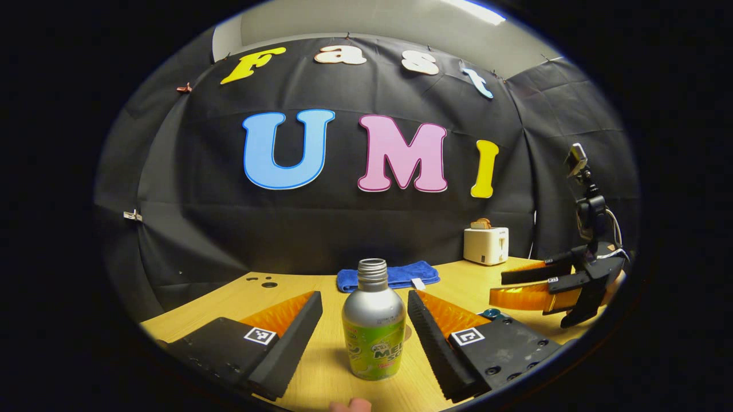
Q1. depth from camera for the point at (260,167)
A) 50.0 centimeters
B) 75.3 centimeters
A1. A) 50.0 centimeters

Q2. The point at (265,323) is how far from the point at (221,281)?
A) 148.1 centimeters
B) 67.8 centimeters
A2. B) 67.8 centimeters

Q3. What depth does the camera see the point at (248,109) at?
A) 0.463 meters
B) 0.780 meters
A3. A) 0.463 meters

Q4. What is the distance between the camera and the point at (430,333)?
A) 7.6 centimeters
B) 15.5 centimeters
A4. A) 7.6 centimeters

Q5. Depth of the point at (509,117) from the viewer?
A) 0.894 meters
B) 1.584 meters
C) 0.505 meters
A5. A) 0.894 meters

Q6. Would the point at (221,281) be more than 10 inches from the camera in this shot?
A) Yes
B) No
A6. A) Yes

